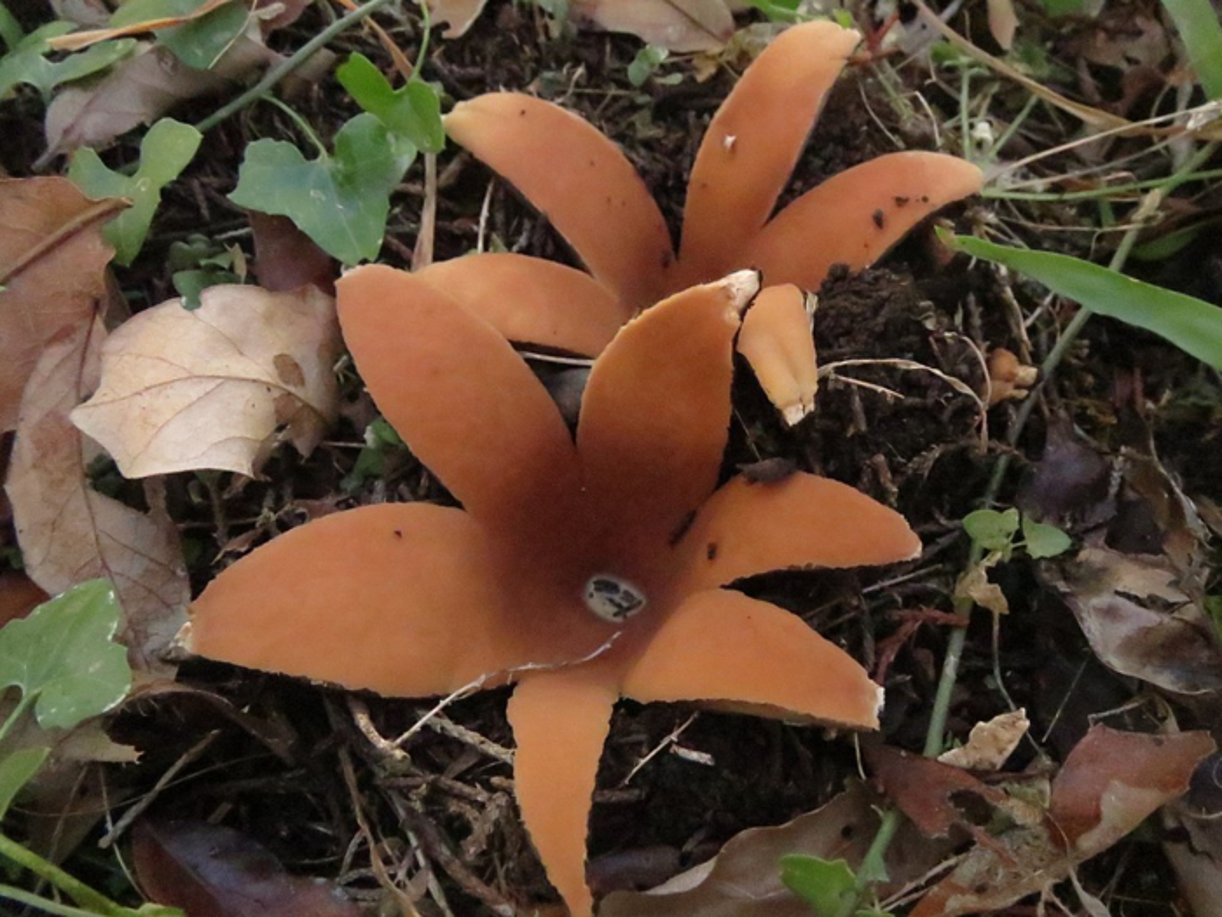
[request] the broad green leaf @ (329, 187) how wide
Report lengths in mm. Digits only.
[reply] 23
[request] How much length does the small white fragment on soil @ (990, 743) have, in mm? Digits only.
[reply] 12
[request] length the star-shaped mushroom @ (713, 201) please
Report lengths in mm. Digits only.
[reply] 78
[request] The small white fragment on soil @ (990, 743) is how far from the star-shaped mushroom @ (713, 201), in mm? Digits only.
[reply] 87
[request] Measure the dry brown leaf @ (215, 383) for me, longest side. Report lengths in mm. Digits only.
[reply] 39
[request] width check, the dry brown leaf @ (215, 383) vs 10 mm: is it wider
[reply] yes
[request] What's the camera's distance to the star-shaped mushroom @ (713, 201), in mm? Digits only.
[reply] 243
